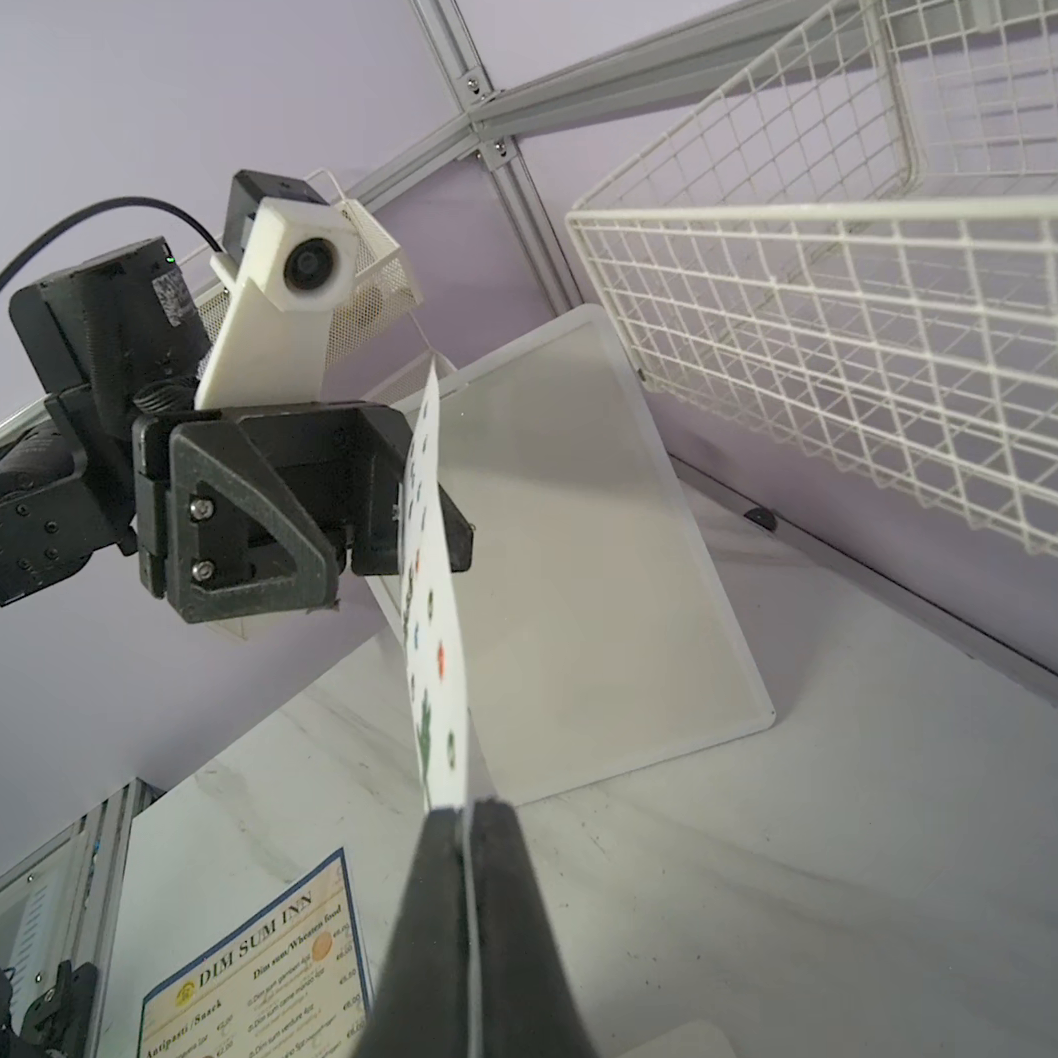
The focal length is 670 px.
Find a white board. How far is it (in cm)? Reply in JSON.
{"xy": [611, 663], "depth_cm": 48.4}
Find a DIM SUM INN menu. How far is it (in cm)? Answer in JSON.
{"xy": [265, 1009], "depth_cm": 51.0}
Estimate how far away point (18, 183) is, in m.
0.601
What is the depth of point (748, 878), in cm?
41.4
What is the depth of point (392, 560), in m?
0.272
